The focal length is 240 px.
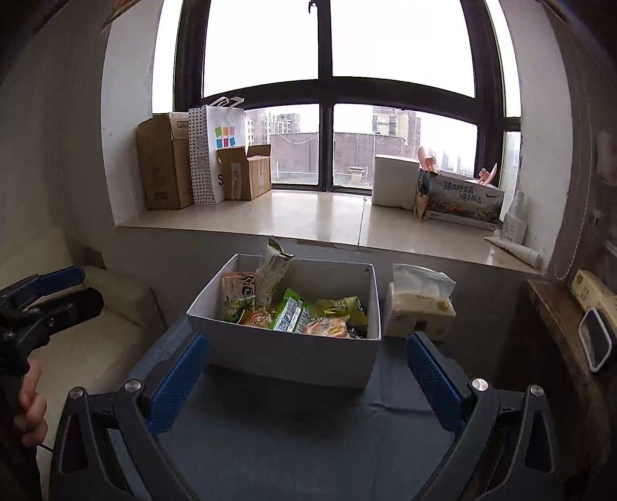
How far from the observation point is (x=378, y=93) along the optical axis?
741 mm

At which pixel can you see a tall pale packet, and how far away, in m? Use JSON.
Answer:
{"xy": [275, 270], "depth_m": 0.435}

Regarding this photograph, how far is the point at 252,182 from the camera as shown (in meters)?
0.85

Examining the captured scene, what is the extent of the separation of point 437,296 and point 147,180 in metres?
1.08

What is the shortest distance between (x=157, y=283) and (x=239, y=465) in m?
0.76

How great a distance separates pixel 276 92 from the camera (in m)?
0.84

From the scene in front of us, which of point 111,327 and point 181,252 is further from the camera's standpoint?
point 111,327

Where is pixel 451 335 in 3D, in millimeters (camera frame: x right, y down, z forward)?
(409, 192, 547)

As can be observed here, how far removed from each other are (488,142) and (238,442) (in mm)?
1236

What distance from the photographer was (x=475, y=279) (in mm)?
461

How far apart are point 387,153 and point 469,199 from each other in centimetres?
41.6

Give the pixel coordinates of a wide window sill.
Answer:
(309, 216)

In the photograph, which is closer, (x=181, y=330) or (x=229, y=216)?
(x=181, y=330)

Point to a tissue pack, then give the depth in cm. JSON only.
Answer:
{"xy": [420, 305], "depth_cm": 40.4}

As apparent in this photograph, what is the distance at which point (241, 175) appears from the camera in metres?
0.83

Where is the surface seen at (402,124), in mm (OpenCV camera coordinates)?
(418, -602, 809)

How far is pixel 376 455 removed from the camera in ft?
0.77

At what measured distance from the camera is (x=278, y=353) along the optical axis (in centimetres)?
32.4

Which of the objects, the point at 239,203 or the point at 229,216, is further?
the point at 239,203

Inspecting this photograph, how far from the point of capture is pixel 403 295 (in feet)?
1.39

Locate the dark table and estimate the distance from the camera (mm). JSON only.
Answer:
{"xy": [301, 443], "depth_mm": 261}

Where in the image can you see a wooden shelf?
[571,347]

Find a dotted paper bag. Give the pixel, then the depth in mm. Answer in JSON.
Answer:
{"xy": [216, 150], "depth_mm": 793}
